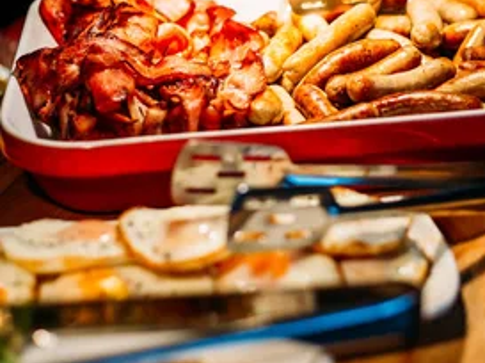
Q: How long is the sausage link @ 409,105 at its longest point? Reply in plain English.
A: The physical length of the sausage link @ 409,105 comes to roughly 9.1 centimeters.
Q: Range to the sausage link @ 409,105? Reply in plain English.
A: As far as I can tell, the sausage link @ 409,105 is 103.4 centimeters from the camera.
